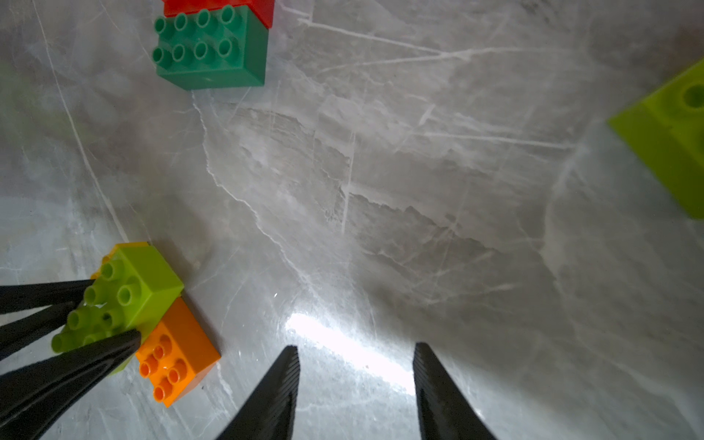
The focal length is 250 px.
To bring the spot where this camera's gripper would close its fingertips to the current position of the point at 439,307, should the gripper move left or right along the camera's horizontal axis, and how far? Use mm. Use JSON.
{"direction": "right", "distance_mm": 44}

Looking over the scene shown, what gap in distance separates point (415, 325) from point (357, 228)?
5.5 cm

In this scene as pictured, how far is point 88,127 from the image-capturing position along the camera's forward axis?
7.73 inches

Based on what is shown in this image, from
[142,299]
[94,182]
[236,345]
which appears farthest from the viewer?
[94,182]

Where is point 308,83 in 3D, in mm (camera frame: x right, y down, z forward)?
(-24, -73, 143)

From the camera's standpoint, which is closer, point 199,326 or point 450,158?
point 450,158

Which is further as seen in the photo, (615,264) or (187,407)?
(187,407)

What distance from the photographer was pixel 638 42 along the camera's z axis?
0.101 metres

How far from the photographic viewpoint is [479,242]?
11.8 cm

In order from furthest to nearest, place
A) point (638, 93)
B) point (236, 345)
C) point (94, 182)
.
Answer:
point (94, 182)
point (236, 345)
point (638, 93)

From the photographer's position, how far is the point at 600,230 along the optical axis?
0.343ft

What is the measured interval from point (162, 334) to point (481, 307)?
0.174m

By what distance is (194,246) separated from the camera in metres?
0.166

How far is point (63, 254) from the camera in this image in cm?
20.5

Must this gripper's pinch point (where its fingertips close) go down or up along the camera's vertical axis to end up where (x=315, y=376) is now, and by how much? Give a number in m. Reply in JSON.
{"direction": "down", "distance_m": 0.033}

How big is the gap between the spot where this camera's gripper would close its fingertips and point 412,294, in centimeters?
4.6

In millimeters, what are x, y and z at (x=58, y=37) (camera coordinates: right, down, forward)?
(-246, -142, 207)

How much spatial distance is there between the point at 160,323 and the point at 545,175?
0.702ft

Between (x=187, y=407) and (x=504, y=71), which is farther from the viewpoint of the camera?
(x=187, y=407)

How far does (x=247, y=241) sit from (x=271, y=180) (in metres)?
0.038

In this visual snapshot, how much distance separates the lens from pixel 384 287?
0.130 meters

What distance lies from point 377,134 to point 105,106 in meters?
0.217

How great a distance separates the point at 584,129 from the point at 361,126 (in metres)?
0.099

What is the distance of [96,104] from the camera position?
19.4cm

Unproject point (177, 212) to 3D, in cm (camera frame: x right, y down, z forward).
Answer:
(-11.9, -0.4, 17.0)

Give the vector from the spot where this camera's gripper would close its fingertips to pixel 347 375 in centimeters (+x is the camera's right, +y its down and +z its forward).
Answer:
(-0.2, 3.0, 4.1)

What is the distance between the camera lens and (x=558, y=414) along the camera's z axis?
0.109 m
